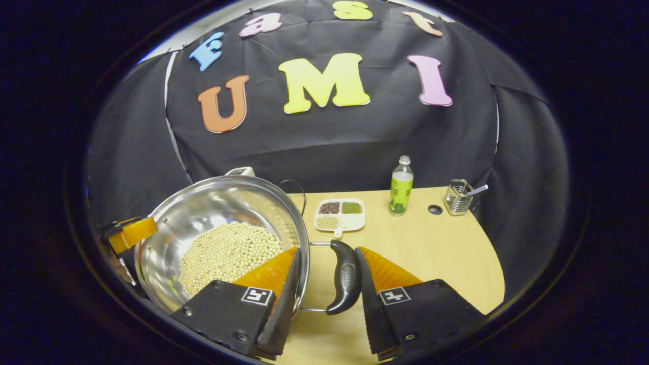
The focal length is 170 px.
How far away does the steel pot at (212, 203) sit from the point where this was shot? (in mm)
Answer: 225
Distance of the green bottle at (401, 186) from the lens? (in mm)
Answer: 437
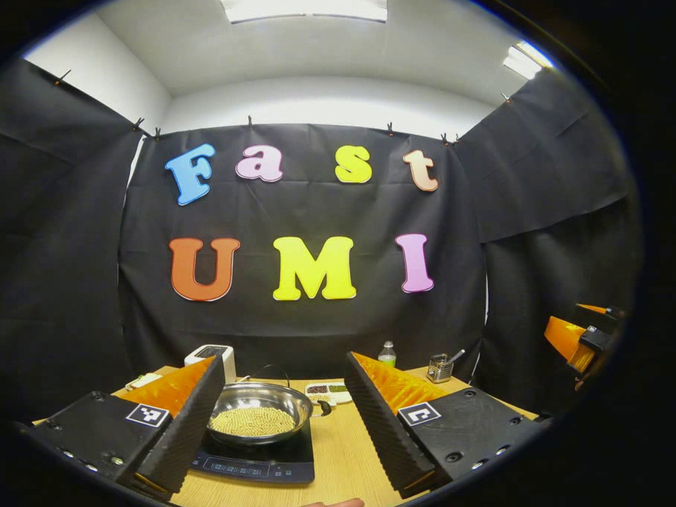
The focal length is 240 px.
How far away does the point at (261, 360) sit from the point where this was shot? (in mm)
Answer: 805
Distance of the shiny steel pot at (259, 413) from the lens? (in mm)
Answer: 422
